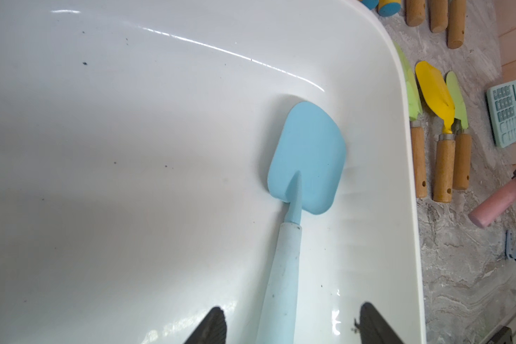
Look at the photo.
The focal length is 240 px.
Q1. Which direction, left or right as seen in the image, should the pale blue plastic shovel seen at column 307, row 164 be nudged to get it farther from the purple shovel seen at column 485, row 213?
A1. Left

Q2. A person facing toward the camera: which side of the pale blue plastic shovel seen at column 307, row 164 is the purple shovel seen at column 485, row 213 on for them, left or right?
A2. Left

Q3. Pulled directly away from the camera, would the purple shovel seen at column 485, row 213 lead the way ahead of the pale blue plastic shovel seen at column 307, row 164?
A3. Yes

